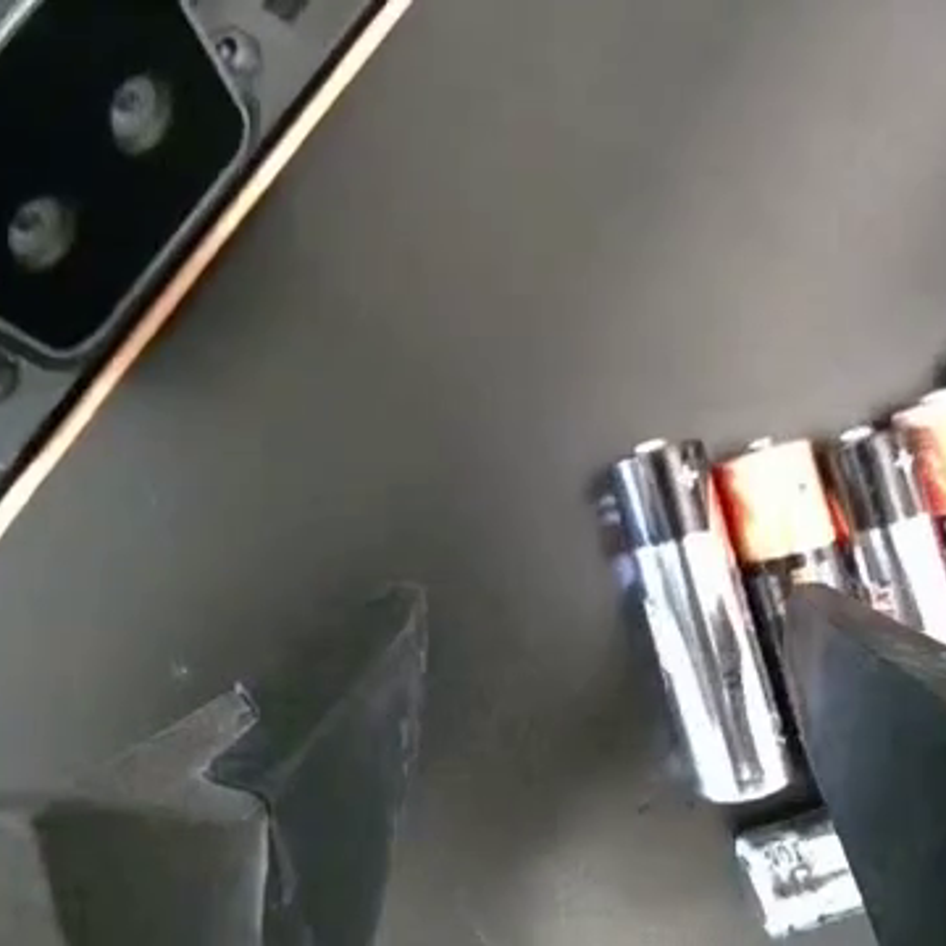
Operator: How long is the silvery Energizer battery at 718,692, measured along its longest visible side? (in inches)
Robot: 1.9 in
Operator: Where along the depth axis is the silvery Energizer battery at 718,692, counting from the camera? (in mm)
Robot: 111 mm
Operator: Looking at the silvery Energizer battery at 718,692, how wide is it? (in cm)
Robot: 1.3 cm
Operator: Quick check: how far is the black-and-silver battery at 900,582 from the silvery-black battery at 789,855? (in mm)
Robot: 39 mm
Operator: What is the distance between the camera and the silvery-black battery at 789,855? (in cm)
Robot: 11.2 cm
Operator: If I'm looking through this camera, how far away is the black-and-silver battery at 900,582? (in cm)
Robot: 11.4 cm
